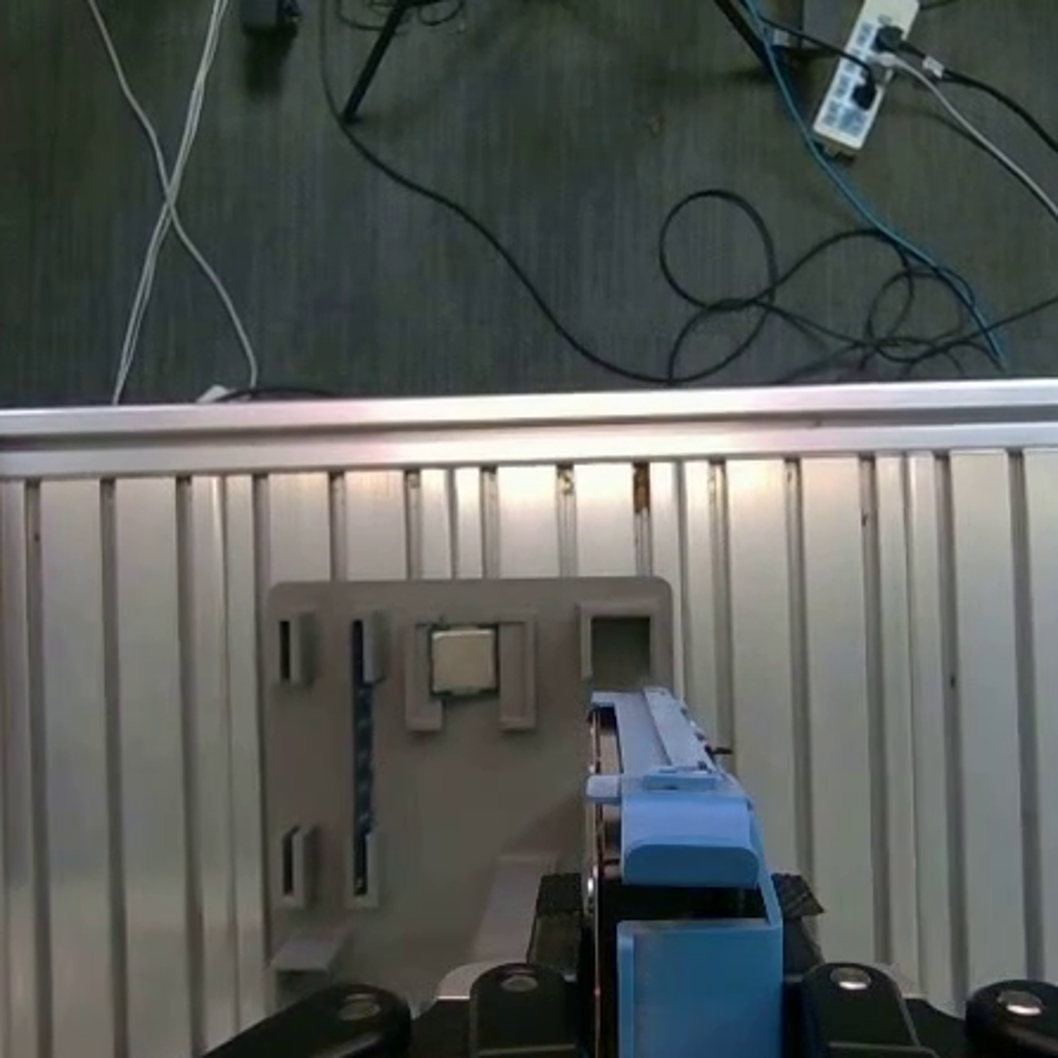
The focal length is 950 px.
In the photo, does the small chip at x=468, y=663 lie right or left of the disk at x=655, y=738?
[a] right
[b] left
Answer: b
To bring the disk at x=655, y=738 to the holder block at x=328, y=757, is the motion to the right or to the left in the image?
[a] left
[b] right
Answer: a
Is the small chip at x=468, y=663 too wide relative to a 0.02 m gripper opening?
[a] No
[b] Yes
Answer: b
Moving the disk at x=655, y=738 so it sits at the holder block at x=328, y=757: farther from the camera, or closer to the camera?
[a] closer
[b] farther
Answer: b
